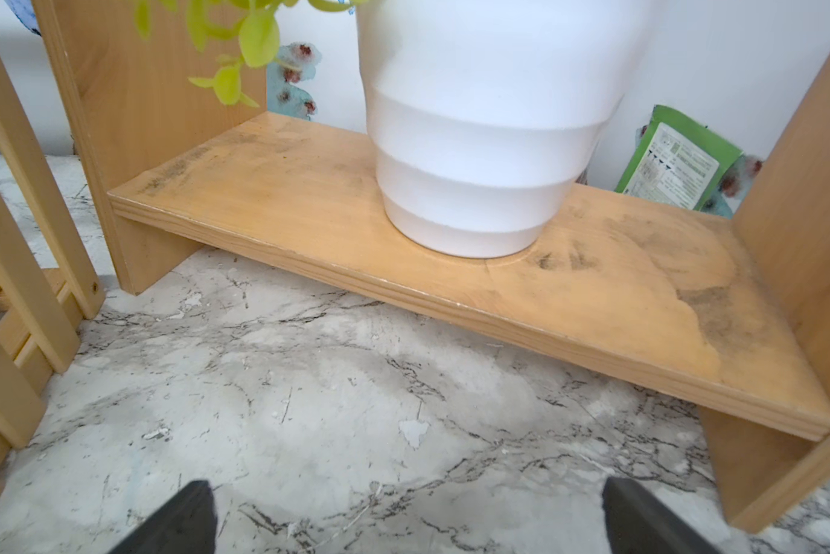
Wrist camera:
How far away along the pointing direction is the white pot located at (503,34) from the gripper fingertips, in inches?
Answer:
3.4 in
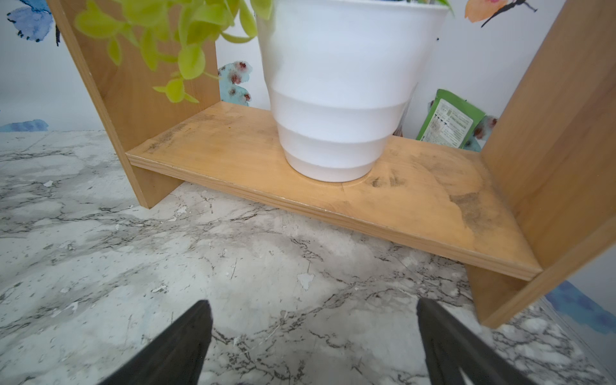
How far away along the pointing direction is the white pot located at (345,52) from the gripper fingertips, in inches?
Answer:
2.8 in
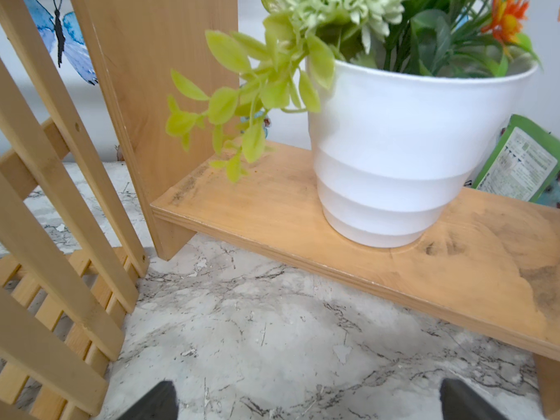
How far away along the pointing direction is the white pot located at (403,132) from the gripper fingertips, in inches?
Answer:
3.2 in
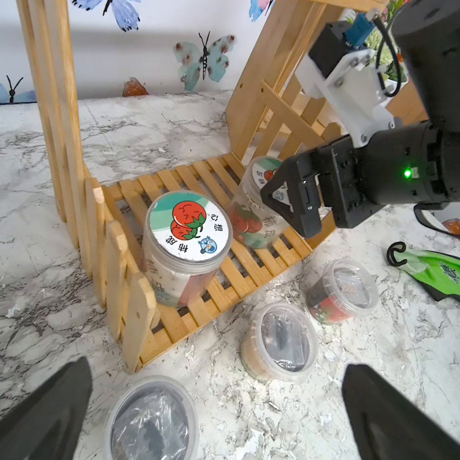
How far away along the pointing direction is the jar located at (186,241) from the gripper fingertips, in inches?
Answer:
5.7 in
